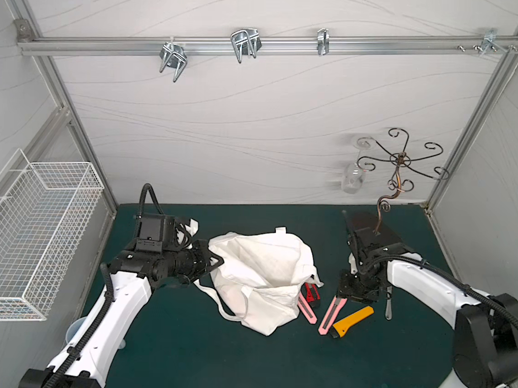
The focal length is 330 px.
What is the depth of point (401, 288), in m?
0.641
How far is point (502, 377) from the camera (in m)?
0.474
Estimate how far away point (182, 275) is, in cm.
69.3
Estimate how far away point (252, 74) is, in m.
0.903
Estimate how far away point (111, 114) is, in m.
1.002
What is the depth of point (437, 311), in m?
0.561
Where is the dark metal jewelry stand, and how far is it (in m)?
(398, 157), 0.908 m
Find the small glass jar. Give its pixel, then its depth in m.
(355, 174), 1.006 m
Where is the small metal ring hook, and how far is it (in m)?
(323, 50), 0.800 m
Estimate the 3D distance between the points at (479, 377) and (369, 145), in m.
0.647
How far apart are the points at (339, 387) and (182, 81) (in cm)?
81.7
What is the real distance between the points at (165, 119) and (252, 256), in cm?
48.7
